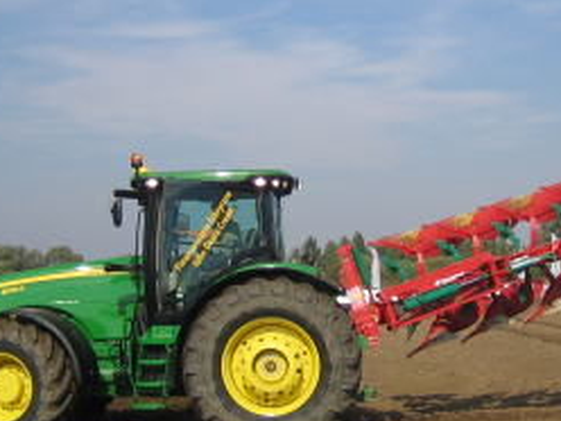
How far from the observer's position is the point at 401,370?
651 inches

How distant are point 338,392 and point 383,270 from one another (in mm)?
2344

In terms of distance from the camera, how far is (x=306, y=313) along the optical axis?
9064 mm

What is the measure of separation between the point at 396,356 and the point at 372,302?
33.7ft

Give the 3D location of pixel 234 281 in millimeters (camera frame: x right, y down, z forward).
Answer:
(-419, 665, 9437)

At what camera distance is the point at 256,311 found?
9.08m

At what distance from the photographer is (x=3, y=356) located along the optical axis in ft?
31.2

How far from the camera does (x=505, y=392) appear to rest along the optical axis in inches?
502

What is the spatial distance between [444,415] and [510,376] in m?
4.00

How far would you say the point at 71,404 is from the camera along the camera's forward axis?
9.39 meters

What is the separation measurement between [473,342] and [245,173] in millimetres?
13302

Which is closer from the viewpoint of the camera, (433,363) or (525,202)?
(525,202)

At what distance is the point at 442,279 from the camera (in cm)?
983

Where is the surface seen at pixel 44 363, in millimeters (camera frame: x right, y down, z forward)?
(-2096, 1371, 9290)

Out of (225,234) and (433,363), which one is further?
(433,363)

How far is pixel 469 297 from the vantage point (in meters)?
9.98

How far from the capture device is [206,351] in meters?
9.03

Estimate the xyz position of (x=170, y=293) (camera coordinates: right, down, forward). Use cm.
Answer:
(-102, 78, 964)

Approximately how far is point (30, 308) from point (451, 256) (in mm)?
4213

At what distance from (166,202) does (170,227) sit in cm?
24
